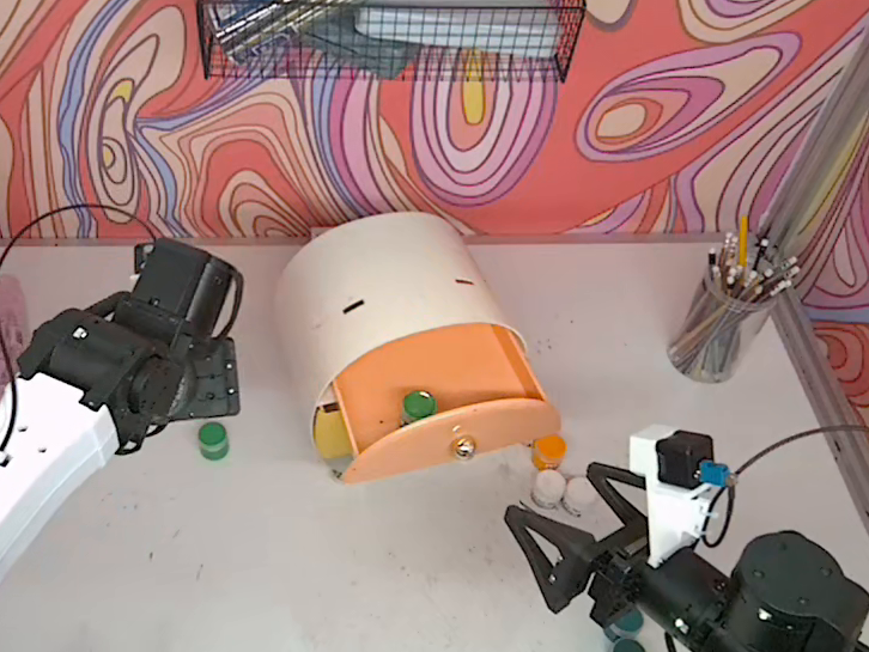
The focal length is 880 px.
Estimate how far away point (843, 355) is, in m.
1.125
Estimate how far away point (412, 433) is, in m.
0.758
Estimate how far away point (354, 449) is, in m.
0.786
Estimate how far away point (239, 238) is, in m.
1.264
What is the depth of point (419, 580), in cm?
91.7
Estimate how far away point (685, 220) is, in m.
1.257
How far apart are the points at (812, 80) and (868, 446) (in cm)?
45.4
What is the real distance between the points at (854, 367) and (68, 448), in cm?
101.4
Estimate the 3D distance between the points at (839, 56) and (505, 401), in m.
0.673
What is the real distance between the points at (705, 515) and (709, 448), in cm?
4.7
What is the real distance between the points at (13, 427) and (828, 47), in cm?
102.5
